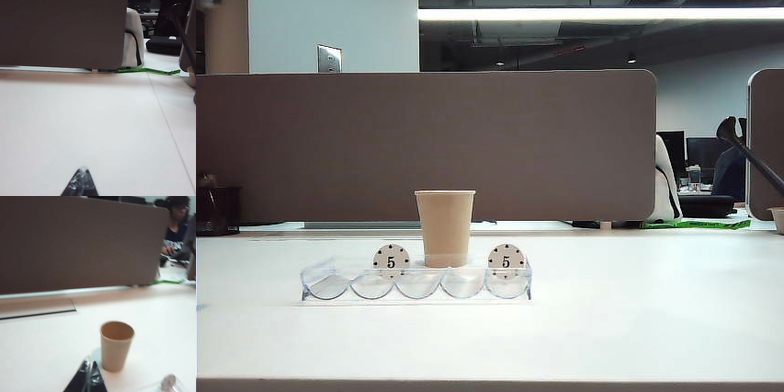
> Let me know the depth of the table at <34, 351>. (in centimeters) Format: JSON
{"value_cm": 44.4}
> What depth would a depth sensor at the camera report for pixel <69, 334>? (in centimeters) Format: JSON
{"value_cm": 50.7}
> Checking: how far is the paper cup at <116, 346> from my camera right now? (in centimeters) Format: JSON
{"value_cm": 35.8}
> How far away does pixel <180, 342> sit from the point where this was shot? (in centimeters) Format: JSON
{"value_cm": 51.5}
> Which has the larger distance to the camera, pixel <5, 231> or pixel <2, 295>? Format: JSON
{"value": "pixel <2, 295>"}
> From the camera's viewpoint, is pixel <121, 310> closer in than pixel <9, 215>? Format: JSON
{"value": false}
> Quick one: depth of pixel <153, 320>? (in centimeters) Format: JSON
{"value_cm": 60.9}
